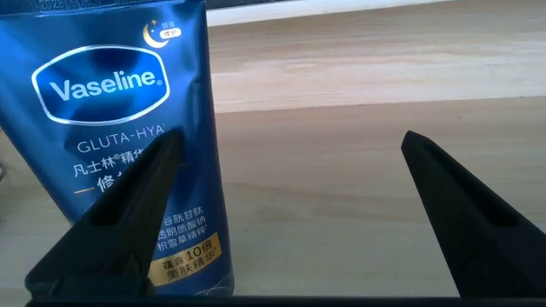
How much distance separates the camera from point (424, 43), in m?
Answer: 0.38 m
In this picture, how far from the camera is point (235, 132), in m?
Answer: 0.41 m
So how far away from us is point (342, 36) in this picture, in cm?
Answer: 39 cm
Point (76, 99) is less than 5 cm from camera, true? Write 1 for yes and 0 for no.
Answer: 0
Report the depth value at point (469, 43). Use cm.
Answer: 37 cm
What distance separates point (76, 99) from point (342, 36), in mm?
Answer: 371 mm
